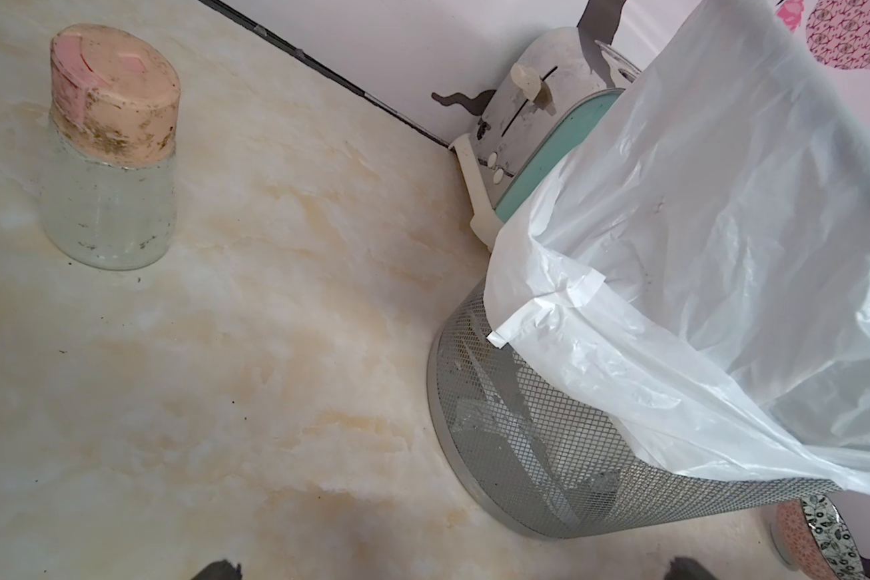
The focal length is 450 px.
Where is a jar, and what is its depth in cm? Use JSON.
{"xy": [107, 186], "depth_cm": 21.4}
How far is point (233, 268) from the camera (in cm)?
30.2
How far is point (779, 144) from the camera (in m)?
0.148
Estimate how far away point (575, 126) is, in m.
0.393
